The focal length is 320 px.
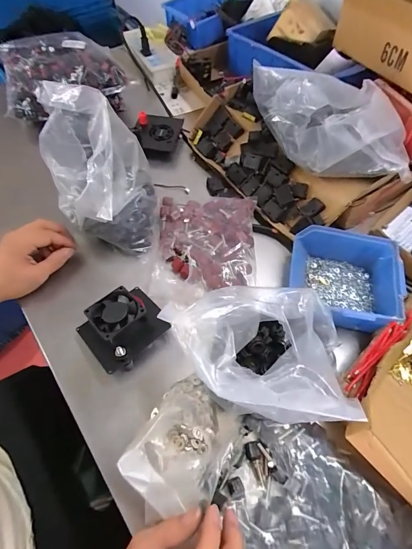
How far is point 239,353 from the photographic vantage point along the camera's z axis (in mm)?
362

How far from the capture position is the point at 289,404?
0.864ft

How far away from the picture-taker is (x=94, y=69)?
61.9 cm

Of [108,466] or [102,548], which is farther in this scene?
[102,548]

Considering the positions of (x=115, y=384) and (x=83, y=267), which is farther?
(x=83, y=267)

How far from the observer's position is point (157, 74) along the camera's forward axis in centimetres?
73.2

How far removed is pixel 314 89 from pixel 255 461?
513 mm

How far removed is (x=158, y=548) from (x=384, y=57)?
2.412 ft

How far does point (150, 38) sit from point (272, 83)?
0.54 metres

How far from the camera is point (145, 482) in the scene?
0.31 m

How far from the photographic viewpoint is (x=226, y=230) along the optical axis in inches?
18.46

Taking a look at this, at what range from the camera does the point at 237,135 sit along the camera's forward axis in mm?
574

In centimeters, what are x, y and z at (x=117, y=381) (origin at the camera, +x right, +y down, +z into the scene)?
(-11.3, 13.7, 40.6)

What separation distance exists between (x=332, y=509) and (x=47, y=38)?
0.91 meters

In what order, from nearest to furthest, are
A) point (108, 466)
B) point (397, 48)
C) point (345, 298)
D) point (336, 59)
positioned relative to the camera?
point (108, 466) < point (345, 298) < point (397, 48) < point (336, 59)

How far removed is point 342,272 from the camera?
481 mm

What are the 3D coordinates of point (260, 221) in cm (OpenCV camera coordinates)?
(9.0, -8.8, 52.4)

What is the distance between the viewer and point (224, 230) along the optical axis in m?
0.47

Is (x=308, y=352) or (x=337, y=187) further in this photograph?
(x=337, y=187)

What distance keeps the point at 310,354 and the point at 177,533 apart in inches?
8.19

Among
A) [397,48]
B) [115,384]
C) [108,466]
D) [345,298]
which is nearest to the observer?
[108,466]

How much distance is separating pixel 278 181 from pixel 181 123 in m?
0.25

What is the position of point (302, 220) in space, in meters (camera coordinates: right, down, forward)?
(0.150, -0.084, 0.495)
